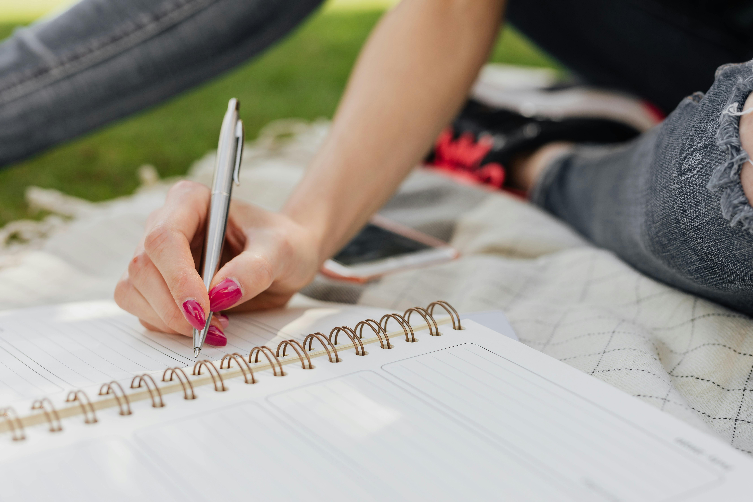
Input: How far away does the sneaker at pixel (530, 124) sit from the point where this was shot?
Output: 81.8cm
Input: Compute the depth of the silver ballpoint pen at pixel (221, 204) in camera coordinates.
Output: 42.7cm
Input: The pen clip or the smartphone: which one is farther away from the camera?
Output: the smartphone
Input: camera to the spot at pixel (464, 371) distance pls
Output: 36.8cm
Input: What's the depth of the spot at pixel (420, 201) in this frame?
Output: 74.3cm
